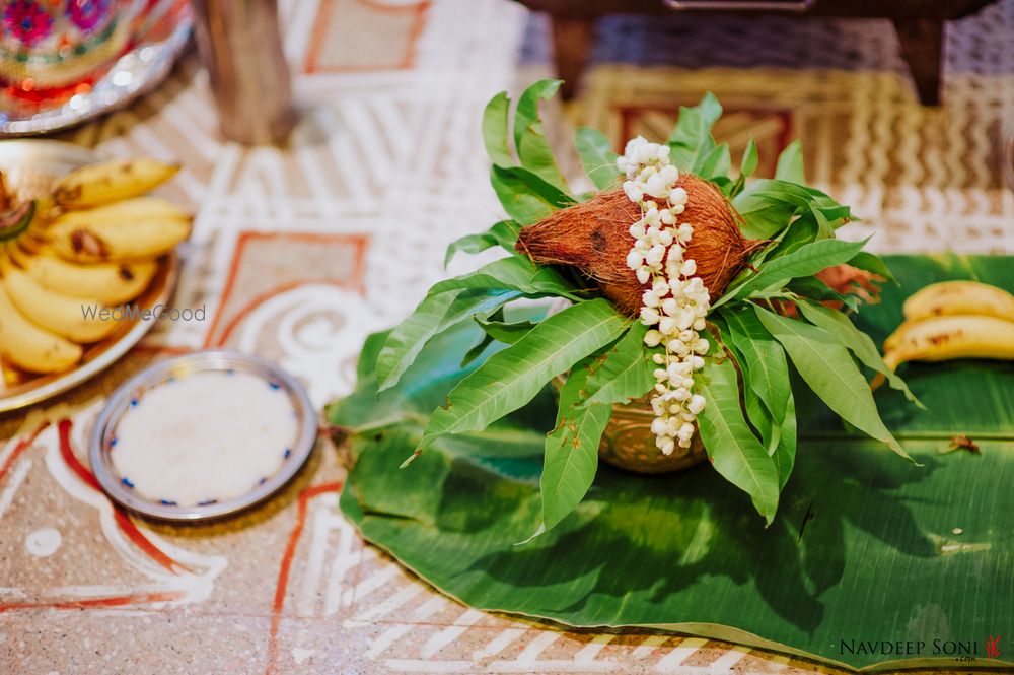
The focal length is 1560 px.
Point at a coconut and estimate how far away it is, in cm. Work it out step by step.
Position in the image: (612, 241)
Endpoints: (517, 245), (758, 241)
Apparent size = √((758 − 517)² + (245 − 241)²) = 241 px
Physical size ≈ 14.5 cm
Depth = focal length × physical size ÷ apparent size = 1560 × 14.5 ÷ 241 = 93.9 cm
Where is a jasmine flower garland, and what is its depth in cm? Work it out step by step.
Position in the image: (665, 291)
Endpoints: (644, 139), (683, 447)
Apparent size = √((683 − 644)² + (447 − 139)²) = 310 px
Physical size ≈ 18.2 cm
Depth = focal length × physical size ÷ apparent size = 1560 × 18.2 ÷ 310 = 91.6 cm
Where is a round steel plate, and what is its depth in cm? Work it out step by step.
Position in the image: (182, 370)
Endpoints: (88, 458), (311, 405)
Apparent size = √((311 − 88)² + (458 − 405)²) = 229 px
Physical size ≈ 16.1 cm
Depth = focal length × physical size ÷ apparent size = 1560 × 16.1 ÷ 229 = 109.7 cm
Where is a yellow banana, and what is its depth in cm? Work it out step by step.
Position in the image: (86, 275)
Endpoints: (10, 257), (147, 285)
Apparent size = √((147 − 10)² + (285 − 257)²) = 140 px
Physical size ≈ 10.2 cm
Depth = focal length × physical size ÷ apparent size = 1560 × 10.2 ÷ 140 = 113.7 cm
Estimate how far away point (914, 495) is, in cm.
100.2
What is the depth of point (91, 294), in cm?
114.5
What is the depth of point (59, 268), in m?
1.139
